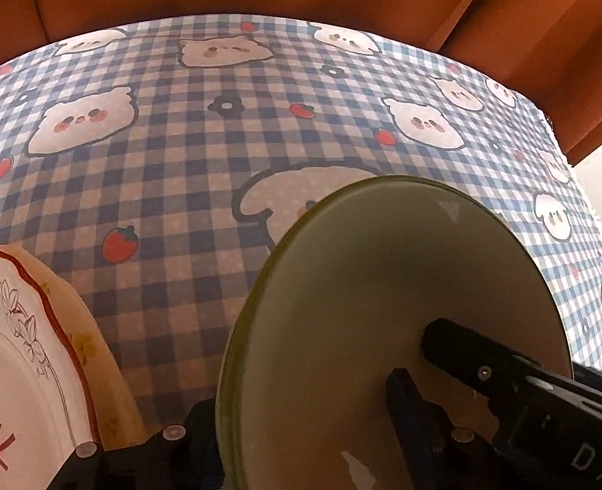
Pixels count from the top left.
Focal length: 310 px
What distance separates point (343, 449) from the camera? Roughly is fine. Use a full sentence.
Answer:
From the lens, point (343, 449) is about 9 cm away.
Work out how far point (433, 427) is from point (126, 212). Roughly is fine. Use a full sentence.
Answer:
The 3D distance between point (433, 427) and point (126, 212) comes to 19 cm.
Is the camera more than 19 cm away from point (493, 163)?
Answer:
yes
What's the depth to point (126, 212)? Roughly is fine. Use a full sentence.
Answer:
Looking through the camera, point (126, 212) is about 17 cm away.
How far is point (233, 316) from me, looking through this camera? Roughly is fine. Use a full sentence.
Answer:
The distance between the lens and point (233, 316) is 16 cm.
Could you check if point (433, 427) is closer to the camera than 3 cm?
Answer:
no
